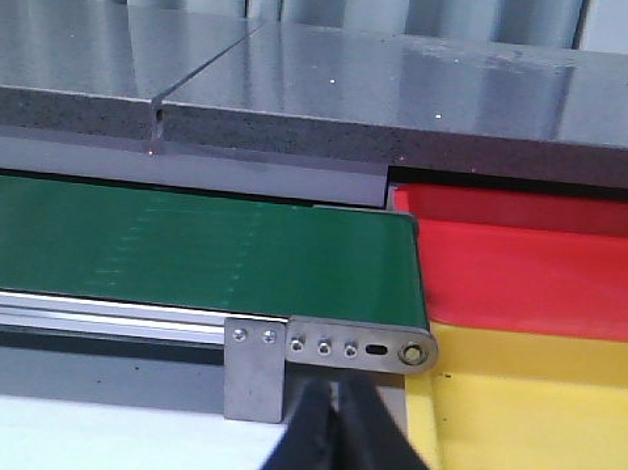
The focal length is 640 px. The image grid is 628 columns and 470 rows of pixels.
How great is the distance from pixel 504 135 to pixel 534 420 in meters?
0.295

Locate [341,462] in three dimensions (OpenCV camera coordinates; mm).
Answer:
(4, 32, 89)

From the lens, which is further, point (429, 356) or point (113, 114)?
point (113, 114)

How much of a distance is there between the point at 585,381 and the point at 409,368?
0.469 feet

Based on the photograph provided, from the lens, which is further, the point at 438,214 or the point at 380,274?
the point at 438,214

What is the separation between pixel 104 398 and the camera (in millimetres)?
378

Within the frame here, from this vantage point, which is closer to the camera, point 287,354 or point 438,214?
point 287,354

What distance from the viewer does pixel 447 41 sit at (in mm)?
1112

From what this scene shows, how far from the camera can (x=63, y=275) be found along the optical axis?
36.5 cm

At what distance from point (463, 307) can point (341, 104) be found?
0.857ft

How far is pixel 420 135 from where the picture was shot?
592mm

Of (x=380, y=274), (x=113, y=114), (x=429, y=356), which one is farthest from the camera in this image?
(x=113, y=114)

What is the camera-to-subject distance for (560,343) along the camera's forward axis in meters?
0.407

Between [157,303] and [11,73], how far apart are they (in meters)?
0.425

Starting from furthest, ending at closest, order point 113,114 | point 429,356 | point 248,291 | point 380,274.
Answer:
point 113,114 > point 380,274 > point 248,291 > point 429,356

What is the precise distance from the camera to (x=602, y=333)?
1.350 ft

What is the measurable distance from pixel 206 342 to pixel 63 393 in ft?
0.325

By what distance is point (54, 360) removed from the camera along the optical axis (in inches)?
16.03

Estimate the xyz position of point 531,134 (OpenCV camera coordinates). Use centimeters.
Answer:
(20.3, -9.4, 60.0)

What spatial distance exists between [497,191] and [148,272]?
372 mm

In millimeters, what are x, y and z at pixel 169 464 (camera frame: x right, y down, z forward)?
(-74, 119, 335)

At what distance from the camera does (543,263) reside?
565 millimetres

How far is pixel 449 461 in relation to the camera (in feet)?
1.127
